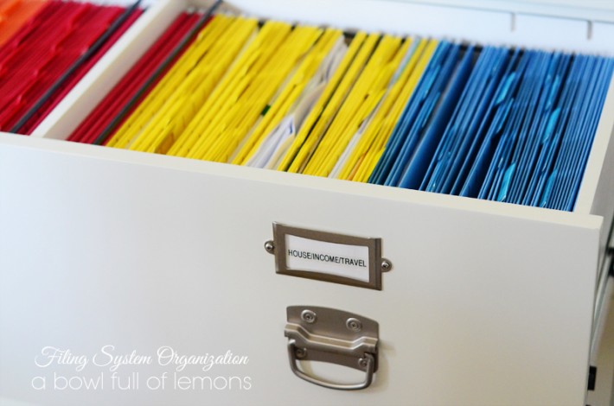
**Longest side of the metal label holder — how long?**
93mm.

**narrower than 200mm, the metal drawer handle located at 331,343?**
Yes.

